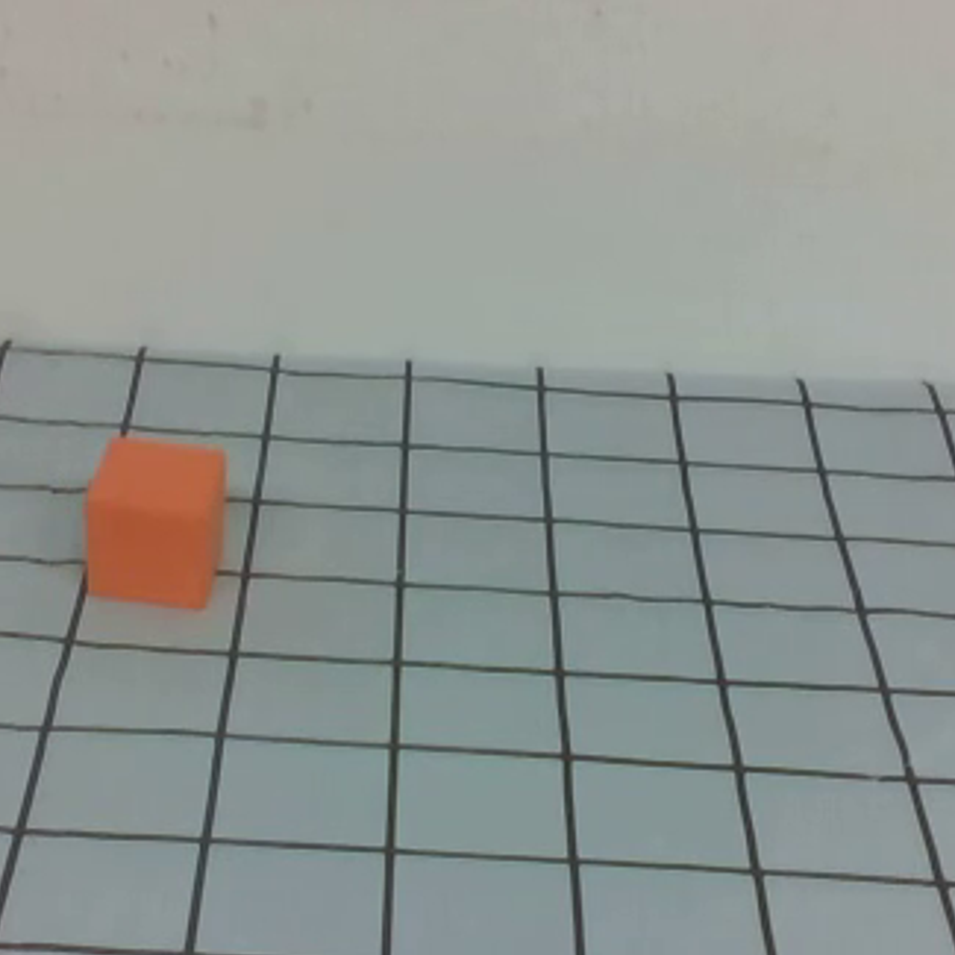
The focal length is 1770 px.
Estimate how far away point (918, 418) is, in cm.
66.5
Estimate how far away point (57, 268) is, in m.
0.646
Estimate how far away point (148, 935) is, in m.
0.446
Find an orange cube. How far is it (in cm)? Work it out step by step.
Position in the image: (157, 524)
Endpoints: (145, 603), (162, 442)
Span in pixels = sqrt((162 - 145)^2 + (603 - 442)^2) = 162 px
True span ≈ 5.0 cm
Depth = focal length * true span / span in pixels = 1770 * 5.0 / 162 = 54.6 cm
